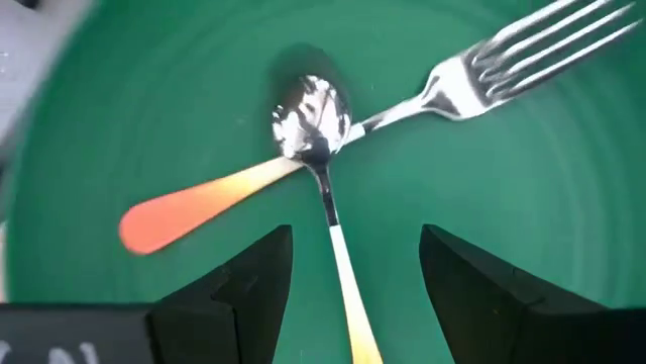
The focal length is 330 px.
Operator: Depth reading at the spot at [315, 55], in inches?
Robot: 5.7
Operator: Say the depth of the spot at [388, 77]. I need it in inches.
Robot: 5.5
Operator: How far is the spot at [413, 93] from me, looking through this camera, in inches?
Robot: 5.5
Operator: Tell me whether the spot at [284, 299] is closer to the camera than the spot at [455, 19]. (Y/N)
Robot: Y
Operator: camera to the spot at [552, 134] distance pls
I need it in inches.
Robot: 5.2
Operator: What's the distance to the spot at [562, 35] from the camera position, in inches?
Robot: 5.2
